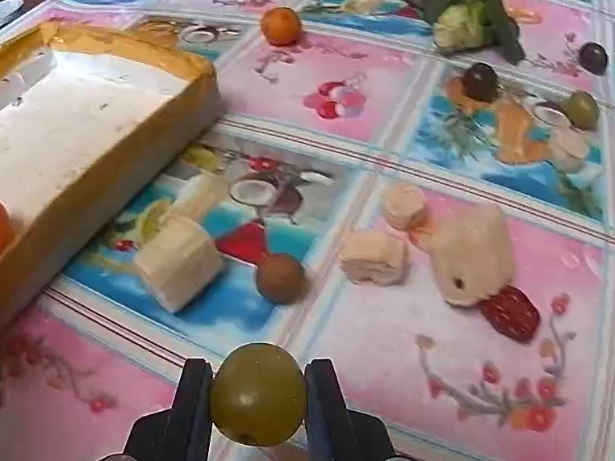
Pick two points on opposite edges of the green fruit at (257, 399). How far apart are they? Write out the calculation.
Real size ≈ 2.5 cm
Edge pixels: (257, 343), (257, 445)
Apparent size = 445 - 343 = 102 px
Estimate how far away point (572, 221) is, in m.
0.23
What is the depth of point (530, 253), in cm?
21.9
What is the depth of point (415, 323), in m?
0.20
